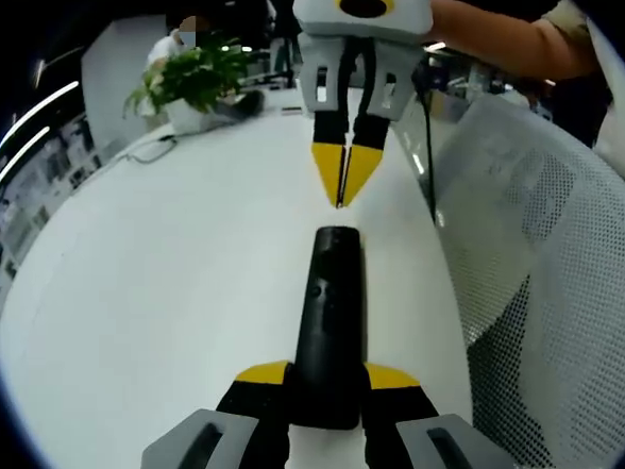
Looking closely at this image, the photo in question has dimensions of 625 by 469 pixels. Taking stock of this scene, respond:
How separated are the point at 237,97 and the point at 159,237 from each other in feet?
1.893

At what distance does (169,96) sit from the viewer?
0.443m

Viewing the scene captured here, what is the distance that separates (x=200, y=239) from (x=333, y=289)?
157 millimetres

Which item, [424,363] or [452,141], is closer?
[424,363]

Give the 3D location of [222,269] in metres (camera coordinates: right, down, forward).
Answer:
(-0.079, 0.030, 0.186)

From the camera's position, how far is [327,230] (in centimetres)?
17.3

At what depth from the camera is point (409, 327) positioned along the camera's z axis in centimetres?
13.5

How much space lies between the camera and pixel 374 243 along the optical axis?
0.645ft

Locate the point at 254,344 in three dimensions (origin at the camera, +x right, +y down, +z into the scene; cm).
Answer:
(-4.0, 7.3, 13.6)

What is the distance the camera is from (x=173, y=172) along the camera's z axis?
1.211 feet

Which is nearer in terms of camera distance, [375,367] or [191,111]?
[375,367]

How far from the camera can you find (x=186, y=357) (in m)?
0.126

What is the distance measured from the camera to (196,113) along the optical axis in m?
0.539

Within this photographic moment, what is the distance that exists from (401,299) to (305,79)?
172mm

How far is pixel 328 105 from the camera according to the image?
0.134m

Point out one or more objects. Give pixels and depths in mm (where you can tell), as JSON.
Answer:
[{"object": "thin dark cable", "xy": [429, 168]}, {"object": "potted plant", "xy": [190, 78]}, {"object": "white mesh chair", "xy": [552, 253]}, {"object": "long black remote control", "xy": [328, 317], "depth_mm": 124}, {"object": "white table", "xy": [169, 274], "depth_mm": 184}]

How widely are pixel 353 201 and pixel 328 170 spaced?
0.100 metres

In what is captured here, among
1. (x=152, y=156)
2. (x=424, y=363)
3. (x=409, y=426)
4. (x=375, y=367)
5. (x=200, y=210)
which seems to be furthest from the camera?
(x=152, y=156)
